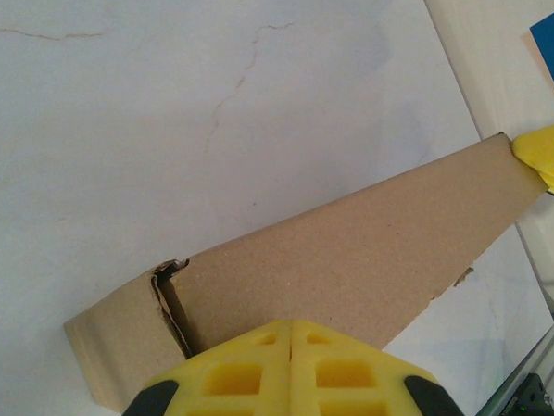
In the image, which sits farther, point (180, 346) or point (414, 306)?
point (414, 306)

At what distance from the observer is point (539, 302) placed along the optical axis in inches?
23.43

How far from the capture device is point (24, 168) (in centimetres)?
21.9

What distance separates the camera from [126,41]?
28.5 centimetres

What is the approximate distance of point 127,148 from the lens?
260mm

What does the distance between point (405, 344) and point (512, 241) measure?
36.4cm

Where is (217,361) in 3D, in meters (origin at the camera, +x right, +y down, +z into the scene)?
(-0.012, 0.030, 0.072)

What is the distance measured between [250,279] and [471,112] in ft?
2.438

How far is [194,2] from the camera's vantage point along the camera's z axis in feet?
1.113

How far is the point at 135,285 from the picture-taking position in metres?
0.114

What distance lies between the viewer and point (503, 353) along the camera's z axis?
1.566ft

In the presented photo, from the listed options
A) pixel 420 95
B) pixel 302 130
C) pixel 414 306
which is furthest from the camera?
pixel 420 95

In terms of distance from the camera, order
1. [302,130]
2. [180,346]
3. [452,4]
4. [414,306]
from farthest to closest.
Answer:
[452,4]
[302,130]
[414,306]
[180,346]

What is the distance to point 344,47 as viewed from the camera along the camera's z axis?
1.543 ft

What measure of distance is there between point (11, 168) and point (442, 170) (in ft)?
0.807

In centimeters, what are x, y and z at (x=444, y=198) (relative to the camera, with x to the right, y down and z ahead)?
(8.5, -0.5, 18.2)

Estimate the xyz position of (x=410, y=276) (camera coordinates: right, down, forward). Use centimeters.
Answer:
(5.4, 2.7, 14.5)

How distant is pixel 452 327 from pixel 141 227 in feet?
1.216

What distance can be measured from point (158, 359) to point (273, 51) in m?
0.346

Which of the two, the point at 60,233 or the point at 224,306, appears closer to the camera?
the point at 224,306

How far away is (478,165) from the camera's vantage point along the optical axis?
0.713 feet

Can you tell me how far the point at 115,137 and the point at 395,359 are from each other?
0.245 m

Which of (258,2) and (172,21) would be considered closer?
(172,21)
